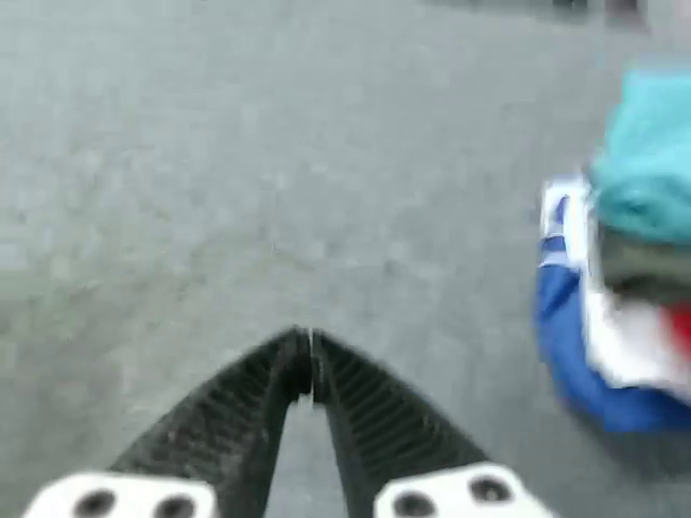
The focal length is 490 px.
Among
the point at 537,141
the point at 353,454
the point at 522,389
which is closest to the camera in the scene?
the point at 353,454

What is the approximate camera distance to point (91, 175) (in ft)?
1.014

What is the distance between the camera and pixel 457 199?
0.965ft

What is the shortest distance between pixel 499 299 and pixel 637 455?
0.093 meters

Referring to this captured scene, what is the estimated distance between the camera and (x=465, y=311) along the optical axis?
0.847 ft

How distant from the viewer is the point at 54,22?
0.387 m

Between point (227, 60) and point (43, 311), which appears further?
point (227, 60)

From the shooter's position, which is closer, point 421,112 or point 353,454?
point 353,454

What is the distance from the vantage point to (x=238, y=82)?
34.7cm

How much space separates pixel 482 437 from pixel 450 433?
156mm

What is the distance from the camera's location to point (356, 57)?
1.175 feet

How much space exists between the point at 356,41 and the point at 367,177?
128 millimetres

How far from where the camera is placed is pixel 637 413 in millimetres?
217

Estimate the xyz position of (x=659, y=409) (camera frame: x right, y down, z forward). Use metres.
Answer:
(0.141, 0.069, 0.216)

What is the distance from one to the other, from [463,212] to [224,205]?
143 millimetres

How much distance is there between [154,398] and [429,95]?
25.5cm

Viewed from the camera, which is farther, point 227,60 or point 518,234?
point 227,60

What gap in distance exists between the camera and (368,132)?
1.058ft

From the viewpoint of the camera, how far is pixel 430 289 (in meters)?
0.265

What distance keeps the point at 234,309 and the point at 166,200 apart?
8.7 centimetres

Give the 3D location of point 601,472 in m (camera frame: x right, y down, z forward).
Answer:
(0.118, 0.098, 0.220)

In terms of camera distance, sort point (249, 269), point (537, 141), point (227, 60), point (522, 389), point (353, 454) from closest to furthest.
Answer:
point (353, 454) < point (522, 389) < point (249, 269) < point (537, 141) < point (227, 60)

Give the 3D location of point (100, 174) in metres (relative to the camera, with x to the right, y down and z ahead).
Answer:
(-0.149, -0.049, 0.309)
